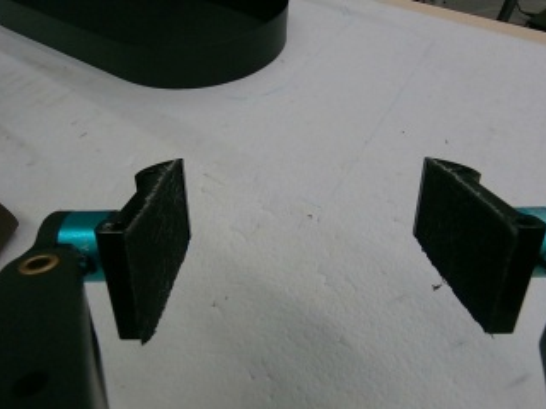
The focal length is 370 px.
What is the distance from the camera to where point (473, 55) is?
0.927ft

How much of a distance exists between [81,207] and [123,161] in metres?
0.04

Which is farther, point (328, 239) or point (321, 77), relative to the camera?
point (321, 77)

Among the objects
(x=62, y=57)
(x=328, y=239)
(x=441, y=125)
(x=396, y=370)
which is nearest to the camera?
(x=396, y=370)

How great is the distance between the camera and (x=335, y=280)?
15.8 centimetres

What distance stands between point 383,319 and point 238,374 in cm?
6.0

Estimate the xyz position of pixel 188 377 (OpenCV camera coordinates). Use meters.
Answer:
(-0.030, 0.062, 0.133)

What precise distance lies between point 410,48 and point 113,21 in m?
0.25

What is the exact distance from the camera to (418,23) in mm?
318

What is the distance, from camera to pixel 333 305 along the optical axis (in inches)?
5.94

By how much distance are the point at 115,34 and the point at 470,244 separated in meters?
0.31

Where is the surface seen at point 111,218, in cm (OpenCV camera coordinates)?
(-3.4, 0.3, 7.9)

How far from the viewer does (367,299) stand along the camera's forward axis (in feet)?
0.50

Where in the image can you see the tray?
(151, 41)

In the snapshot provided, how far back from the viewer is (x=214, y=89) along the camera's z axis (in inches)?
9.88

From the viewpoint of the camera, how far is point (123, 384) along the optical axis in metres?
0.13

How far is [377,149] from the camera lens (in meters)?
0.21

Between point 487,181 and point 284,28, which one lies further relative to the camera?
point 284,28
